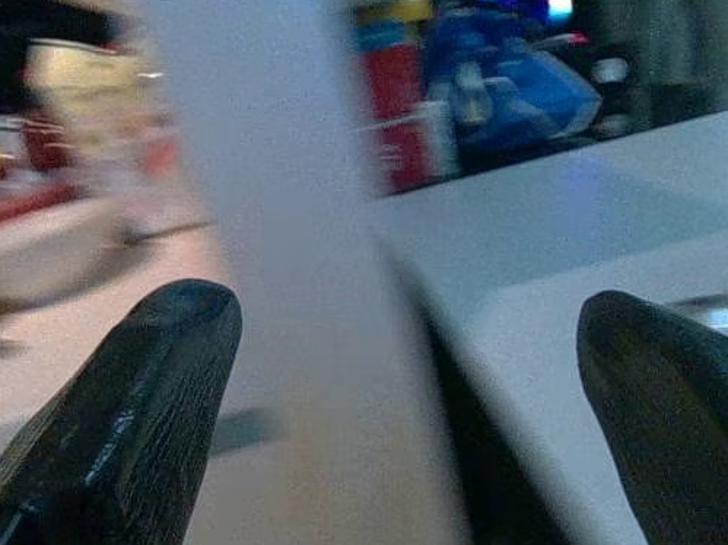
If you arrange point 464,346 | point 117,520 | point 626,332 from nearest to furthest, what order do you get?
point 117,520
point 626,332
point 464,346

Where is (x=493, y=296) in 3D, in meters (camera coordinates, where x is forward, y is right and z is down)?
(0.487, 0.107, 0.019)

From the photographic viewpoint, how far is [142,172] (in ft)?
2.089

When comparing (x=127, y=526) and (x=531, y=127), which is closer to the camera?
(x=127, y=526)

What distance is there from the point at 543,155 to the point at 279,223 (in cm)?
71.3

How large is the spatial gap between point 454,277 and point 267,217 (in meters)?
0.264

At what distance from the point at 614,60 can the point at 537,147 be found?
323 mm

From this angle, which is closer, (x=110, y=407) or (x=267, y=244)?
(x=110, y=407)

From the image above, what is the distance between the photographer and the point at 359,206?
314 millimetres

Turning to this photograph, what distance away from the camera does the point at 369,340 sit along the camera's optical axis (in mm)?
345

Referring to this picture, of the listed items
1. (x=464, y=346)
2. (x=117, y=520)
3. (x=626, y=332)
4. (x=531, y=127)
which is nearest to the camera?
(x=117, y=520)

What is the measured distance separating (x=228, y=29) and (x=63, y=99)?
0.415 metres

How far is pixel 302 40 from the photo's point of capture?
0.281 m

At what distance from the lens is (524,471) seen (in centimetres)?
32.3

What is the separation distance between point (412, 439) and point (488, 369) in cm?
6.7

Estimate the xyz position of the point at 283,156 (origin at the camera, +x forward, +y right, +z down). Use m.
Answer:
(0.301, -0.041, -0.059)

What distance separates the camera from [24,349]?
1.409ft

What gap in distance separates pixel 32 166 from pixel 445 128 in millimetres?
552

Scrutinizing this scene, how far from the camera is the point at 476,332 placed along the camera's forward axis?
1.438ft

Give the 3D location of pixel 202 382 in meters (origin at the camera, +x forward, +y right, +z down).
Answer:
(0.084, -0.023, 0.015)

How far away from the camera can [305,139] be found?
0.981ft

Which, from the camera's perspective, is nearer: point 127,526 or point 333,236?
point 127,526

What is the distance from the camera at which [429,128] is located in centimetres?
84.6
